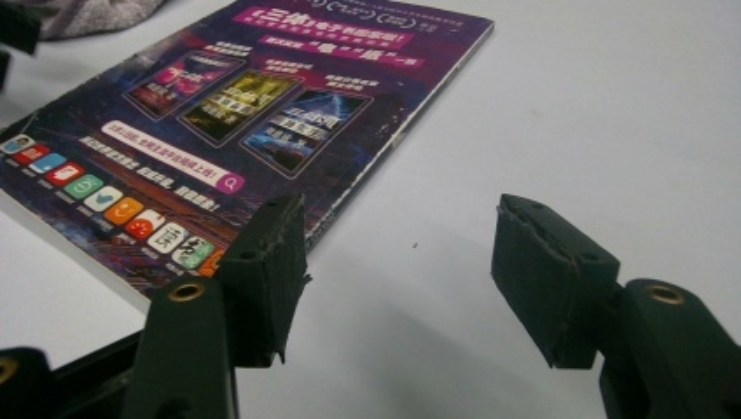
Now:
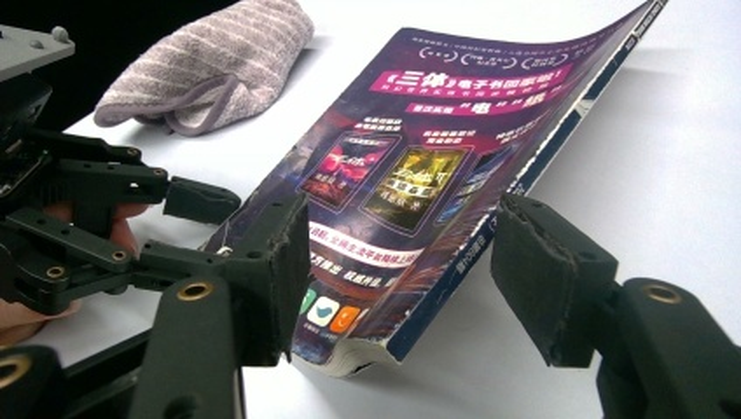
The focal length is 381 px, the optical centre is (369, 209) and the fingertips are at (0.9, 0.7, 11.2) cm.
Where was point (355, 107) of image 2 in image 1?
[212, 31]
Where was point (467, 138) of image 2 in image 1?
[302, 71]
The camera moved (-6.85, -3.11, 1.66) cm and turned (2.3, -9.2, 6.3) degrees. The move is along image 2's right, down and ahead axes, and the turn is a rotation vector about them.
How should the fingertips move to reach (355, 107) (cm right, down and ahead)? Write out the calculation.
In image 1: (212, 31)
Lens distortion: small
Corrected for the turn = (212, 31) rotated by (-2.3, 9.2, -6.3) degrees = (265, 72)
Shift in x = 265 - 355 = -90 px
Pixels from centre = 265 - 369 = -104 px
Depth = (focal length * move right - pixels from centre * move ahead) / shift = (381 * (-6.85) - (-104) * 1.66) / (-90) = (-2609.85 - (-172.64)) / (-90) = -2437.21 / (-90) = 27.1 cm
Right of the camera = (x - centre x) * depth / focal length = (355 - 369) * 27.1 / 381 = -1.0 cm
Down from the camera = (y - centre y) * depth / focal length = (107 - 209) * 27.1 / 381 = -7.3 cm
From the fingertips = (right, down, depth) - fingertips = (-1.0, -7.3, 27.1) - (0.9, 0.7, 11.2) = (-1.9, -8.0, 15.9) cm
Between the fingers? no
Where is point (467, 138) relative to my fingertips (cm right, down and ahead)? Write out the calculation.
In image 1: (302, 71)
Lens distortion: small
Corrected for the turn = (302, 71) rotated by (-2.3, 9.2, -6.3) degrees = (351, 95)
Shift in x = 351 - 467 = -116 px
Pixels from centre = 351 - 369 = -18 px
Depth = (focal length * move right - pixels from centre * move ahead) / shift = (381 * (-6.85) - (-18) * 1.66) / (-116) = (-2609.85 - (-29.88)) / (-116) = -2579.97 / (-116) = 22.2 cm
Right of the camera = (x - centre x) * depth / focal length = (467 - 369) * 22.2 / 381 = 5.7 cm
Down from the camera = (y - centre y) * depth / focal length = (138 - 209) * 22.2 / 381 = -4.1 cm
From the fingertips = (right, down, depth) - fingertips = (5.7, -4.1, 22.2) - (0.9, 0.7, 11.2) = (4.8, -4.8, 11.0) cm
Between the fingers? no
